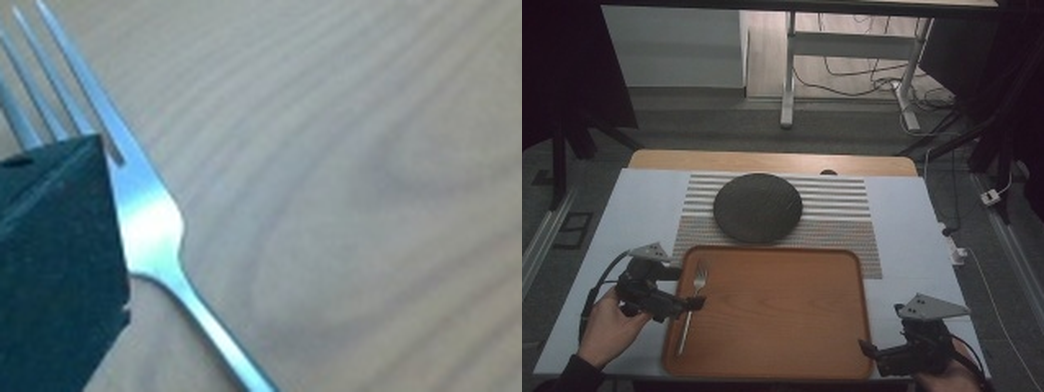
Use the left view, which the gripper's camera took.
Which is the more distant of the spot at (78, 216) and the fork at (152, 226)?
the fork at (152, 226)
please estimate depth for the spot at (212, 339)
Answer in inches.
approximately 6.8in
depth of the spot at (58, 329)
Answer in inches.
approximately 3.3in
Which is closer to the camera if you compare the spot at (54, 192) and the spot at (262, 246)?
the spot at (54, 192)
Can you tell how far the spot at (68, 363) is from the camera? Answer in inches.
approximately 3.4in
